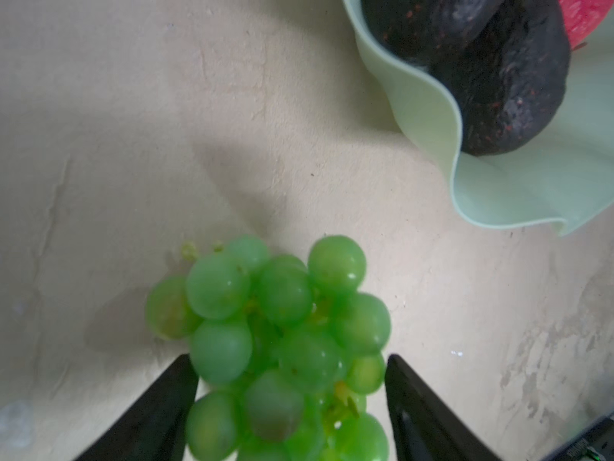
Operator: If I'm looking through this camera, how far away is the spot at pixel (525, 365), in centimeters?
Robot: roughly 25.8 centimeters
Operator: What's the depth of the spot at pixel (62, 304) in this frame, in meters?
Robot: roughly 0.094 meters
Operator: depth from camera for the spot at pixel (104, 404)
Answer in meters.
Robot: roughly 0.104 meters
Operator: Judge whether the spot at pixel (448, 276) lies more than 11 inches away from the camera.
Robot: no
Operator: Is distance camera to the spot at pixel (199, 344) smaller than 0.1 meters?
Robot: yes
